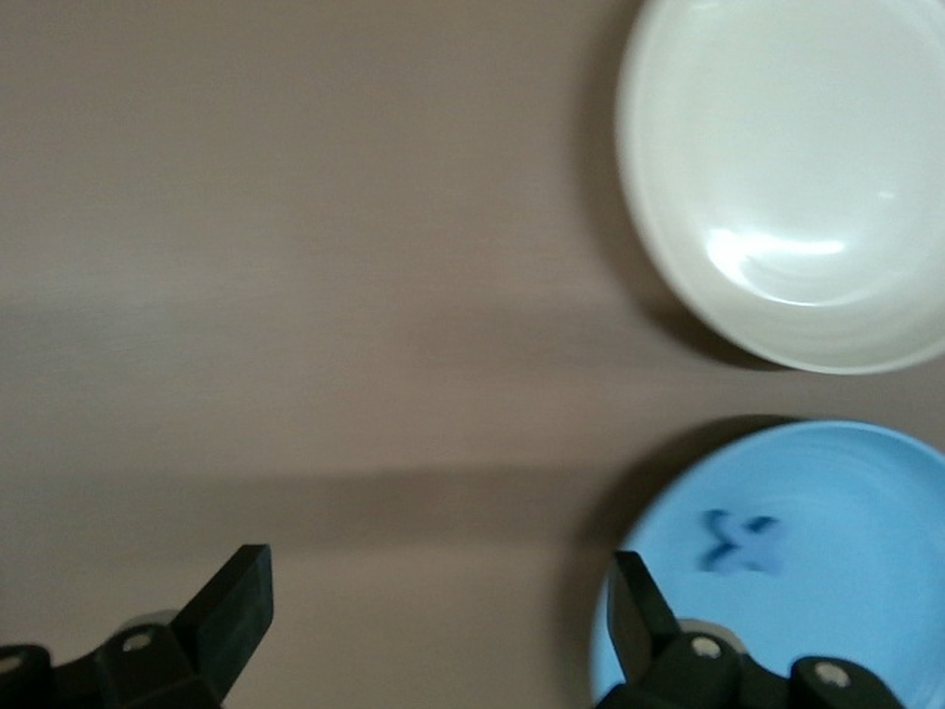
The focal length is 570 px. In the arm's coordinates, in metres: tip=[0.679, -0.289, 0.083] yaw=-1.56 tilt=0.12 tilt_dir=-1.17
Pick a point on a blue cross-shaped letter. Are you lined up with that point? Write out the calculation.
Blue cross-shaped letter: at (746, 545)
Where the gripper would land: (431, 494)
Error right in the image ≈ 0.142 m
Error up in the image ≈ -0.030 m
Image right, in the arm's axes = (cos(yaw), sin(yaw)) = (cos(-1.56), sin(-1.56)) = (0.011, -1.000)
Image up, in the arm's axes = (-sin(yaw), cos(yaw)) = (1.000, 0.011)
Move = error right × image right + error up × image up = 0.142 × (0.011, -1.000) + (-0.030) × (1.000, 0.011) = (-0.028, -0.142) m
Goal = tip + move = (0.679, -0.289) + (-0.028, -0.142) = (0.651, -0.431) m
Distance to move = √((-0.028)² + (-0.142)²) = 0.145 m
Lined up (within 0.02 m)? 0.145 ≥ 0.02, so no
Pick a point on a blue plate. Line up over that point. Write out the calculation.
Blue plate: at (799, 539)
Where the gripper would land: (431, 494)
Error right in the image ≈ 0.170 m
Error up in the image ≈ -0.030 m
Image right, in the arm's axes = (cos(yaw), sin(yaw)) = (cos(-1.56), sin(-1.56)) = (0.011, -1.000)
Image up, in the arm's axes = (-sin(yaw), cos(yaw)) = (1.000, 0.011)
Move = error right × image right + error up × image up = 0.170 × (0.011, -1.000) + (-0.030) × (1.000, 0.011) = (-0.028, -0.170) m
Goal = tip + move = (0.679, -0.289) + (-0.028, -0.170) = (0.651, -0.459) m
Distance to move = √((-0.028)² + (-0.170)²) = 0.172 m
Lined up before the move (within 0.02 m)? 0.172 ≥ 0.02, so no
